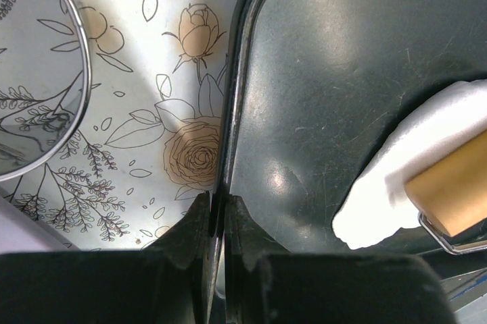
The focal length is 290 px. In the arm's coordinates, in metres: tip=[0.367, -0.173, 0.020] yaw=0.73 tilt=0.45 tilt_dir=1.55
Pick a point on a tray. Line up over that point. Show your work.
Tray: pixel (342, 62)
Going straight down, the gripper lands at: (215, 191)
Gap right in the image ≈ 0.062 m
Gap up in the image ≈ 0.064 m
Image right, in the arm's axes = (cos(yaw), sin(yaw)) = (cos(0.73), sin(0.73)) = (0.745, 0.667)
Image up, in the arm's axes = (-sin(yaw), cos(yaw)) = (-0.667, 0.745)
Move = gap right * image right + gap up * image up = 0.062 * (0.745, 0.667) + 0.064 * (-0.667, 0.745) = (0.004, 0.089) m
Target = tip + move = (0.367, -0.173) + (0.004, 0.089) = (0.371, -0.084) m
Length of the move = sqrt(0.004^2 + 0.089^2) = 0.089 m
Already lined up (within 0.02 m)? 0.089 >= 0.02, so no
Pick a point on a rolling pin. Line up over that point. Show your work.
Rolling pin: pixel (459, 192)
Going straight down, the gripper lands at: (215, 191)
Gap right in the image ≈ 0.140 m
Gap up in the image ≈ -0.009 m
Image right, in the arm's axes = (cos(yaw), sin(yaw)) = (cos(0.73), sin(0.73)) = (0.745, 0.667)
Image up, in the arm's axes = (-sin(yaw), cos(yaw)) = (-0.667, 0.745)
Move = gap right * image right + gap up * image up = 0.140 * (0.745, 0.667) + (-0.009) * (-0.667, 0.745) = (0.110, 0.087) m
Target = tip + move = (0.367, -0.173) + (0.110, 0.087) = (0.477, -0.086) m
Length of the move = sqrt(0.110^2 + 0.087^2) = 0.140 m
Already lined up (within 0.02 m)? 0.140 >= 0.02, so no
